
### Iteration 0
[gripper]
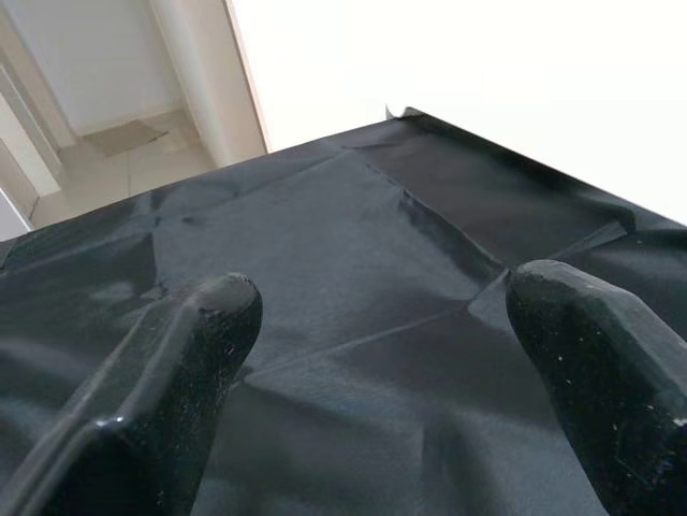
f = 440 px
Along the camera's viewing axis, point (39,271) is 37.3 centimetres out.
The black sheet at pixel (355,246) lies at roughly 30.9 centimetres from the camera.
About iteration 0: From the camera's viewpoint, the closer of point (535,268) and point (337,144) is point (535,268).

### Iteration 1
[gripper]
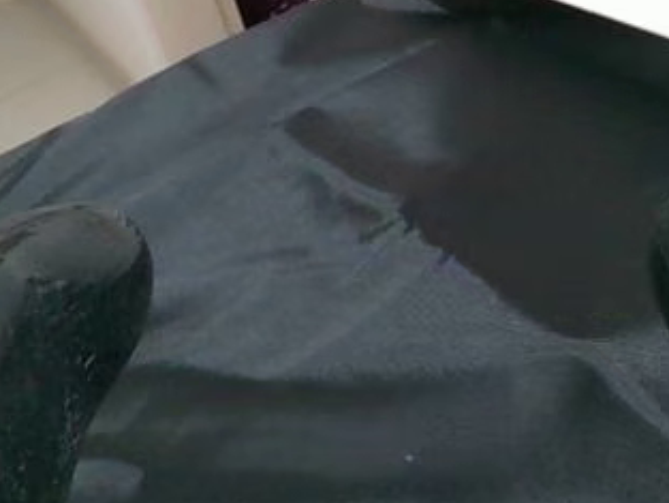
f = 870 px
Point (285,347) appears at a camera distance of 25.4 centimetres.
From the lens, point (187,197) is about 33.6 centimetres away.
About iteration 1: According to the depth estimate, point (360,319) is 25.4 centimetres from the camera.
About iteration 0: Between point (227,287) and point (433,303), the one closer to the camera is point (227,287).
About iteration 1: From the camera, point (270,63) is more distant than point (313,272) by 12.5 centimetres.
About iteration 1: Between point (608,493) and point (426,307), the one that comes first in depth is point (608,493).
